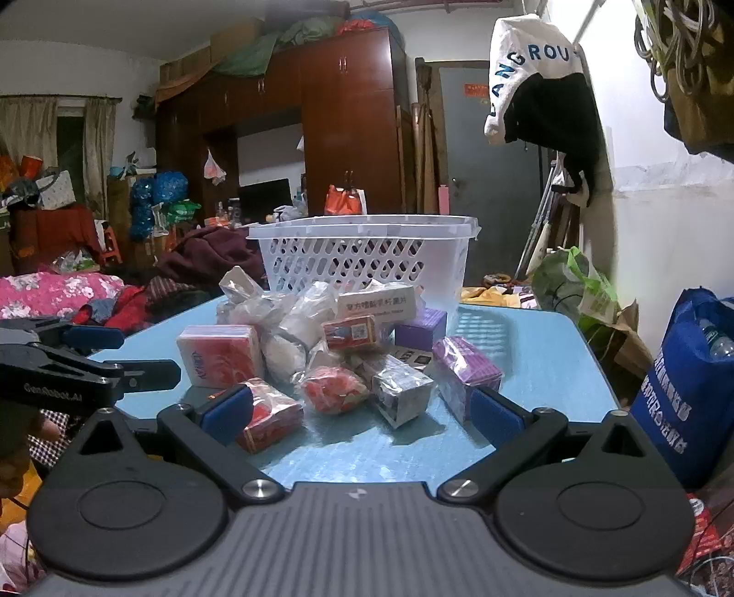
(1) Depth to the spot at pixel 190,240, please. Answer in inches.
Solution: ~47.6 inches
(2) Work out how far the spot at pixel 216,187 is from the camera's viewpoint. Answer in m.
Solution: ~3.095 metres
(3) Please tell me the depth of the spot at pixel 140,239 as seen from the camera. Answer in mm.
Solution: ~2870 millimetres
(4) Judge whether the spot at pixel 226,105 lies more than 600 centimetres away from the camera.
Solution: No
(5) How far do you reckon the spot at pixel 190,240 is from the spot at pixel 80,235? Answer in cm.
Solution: ~228.5 centimetres
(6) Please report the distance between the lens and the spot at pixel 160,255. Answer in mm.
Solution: ~2811 millimetres
